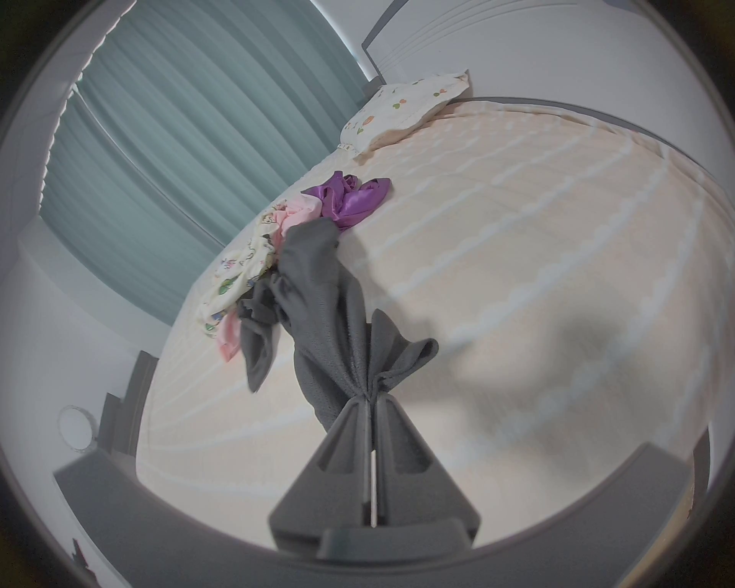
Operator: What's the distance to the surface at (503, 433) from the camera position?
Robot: Roughly 9.3 cm from the viewpoint.
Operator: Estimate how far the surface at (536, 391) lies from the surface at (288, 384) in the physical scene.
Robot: Approximately 23.9 cm.
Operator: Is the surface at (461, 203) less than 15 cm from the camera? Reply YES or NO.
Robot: NO
